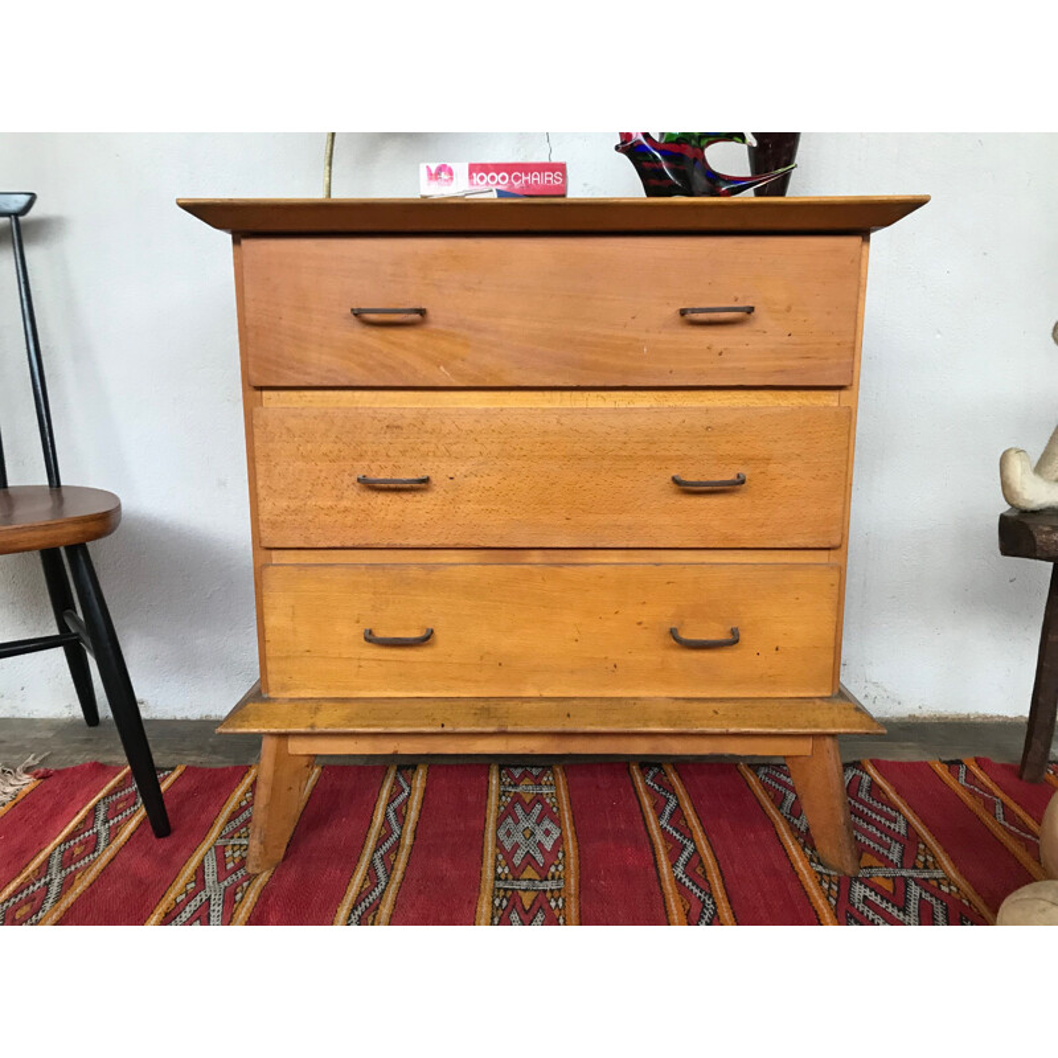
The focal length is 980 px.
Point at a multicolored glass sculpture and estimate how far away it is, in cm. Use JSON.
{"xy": [687, 164], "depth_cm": 124.9}
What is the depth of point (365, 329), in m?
1.204
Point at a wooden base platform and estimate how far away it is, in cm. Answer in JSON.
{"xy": [550, 738], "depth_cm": 127.3}
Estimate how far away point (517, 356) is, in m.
1.205
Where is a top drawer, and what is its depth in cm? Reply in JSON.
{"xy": [554, 310], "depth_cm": 120.0}
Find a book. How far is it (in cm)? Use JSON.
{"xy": [493, 177], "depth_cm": 128.9}
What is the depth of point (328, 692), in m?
1.279
